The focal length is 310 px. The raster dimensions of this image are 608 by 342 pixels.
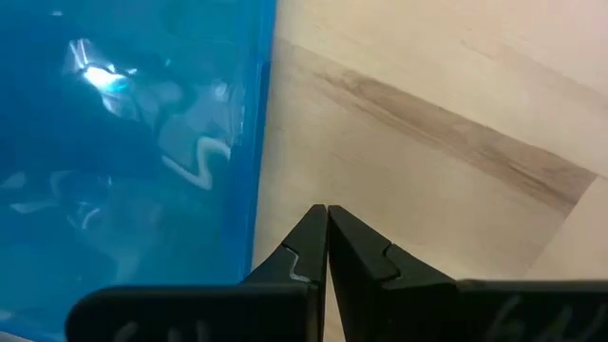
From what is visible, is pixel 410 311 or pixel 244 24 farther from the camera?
pixel 244 24

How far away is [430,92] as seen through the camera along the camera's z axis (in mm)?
96

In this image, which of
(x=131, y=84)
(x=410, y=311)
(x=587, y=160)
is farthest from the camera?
(x=131, y=84)

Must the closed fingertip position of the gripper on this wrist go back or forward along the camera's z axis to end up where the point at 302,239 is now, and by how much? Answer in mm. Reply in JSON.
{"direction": "back", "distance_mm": 33}

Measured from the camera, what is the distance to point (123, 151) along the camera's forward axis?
12.0 centimetres

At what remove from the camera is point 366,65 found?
9.8cm

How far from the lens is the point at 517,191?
96mm

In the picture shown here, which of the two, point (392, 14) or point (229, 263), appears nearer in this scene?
point (392, 14)

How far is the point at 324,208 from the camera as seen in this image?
0.102 meters

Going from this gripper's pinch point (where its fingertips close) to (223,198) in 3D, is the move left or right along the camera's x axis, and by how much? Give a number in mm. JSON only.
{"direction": "left", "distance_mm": 40}

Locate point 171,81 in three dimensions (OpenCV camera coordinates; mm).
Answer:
(-47, -32, 111)

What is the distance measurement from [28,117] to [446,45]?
15.7 centimetres

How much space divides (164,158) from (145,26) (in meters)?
0.047

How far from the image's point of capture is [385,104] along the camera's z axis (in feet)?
0.324

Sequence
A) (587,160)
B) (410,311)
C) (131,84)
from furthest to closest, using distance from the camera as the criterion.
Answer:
1. (131,84)
2. (587,160)
3. (410,311)

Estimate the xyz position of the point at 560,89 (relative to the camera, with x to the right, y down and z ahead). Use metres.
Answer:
(0.075, -0.023, 0.088)

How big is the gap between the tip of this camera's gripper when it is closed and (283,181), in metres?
0.022

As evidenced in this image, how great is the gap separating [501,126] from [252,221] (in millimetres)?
89

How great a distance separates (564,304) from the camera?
0.033 metres

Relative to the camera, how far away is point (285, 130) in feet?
0.351

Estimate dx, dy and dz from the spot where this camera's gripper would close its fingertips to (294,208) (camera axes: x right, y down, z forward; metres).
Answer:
(-0.013, -0.005, 0.002)

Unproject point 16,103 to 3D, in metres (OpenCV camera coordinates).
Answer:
(-0.114, -0.027, 0.122)

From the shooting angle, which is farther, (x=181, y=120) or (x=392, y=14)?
(x=181, y=120)

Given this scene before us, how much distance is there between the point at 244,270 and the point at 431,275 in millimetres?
80

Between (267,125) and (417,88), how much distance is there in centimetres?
5.1

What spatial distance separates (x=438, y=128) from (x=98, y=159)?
0.416 ft

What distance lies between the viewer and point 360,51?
0.320 ft
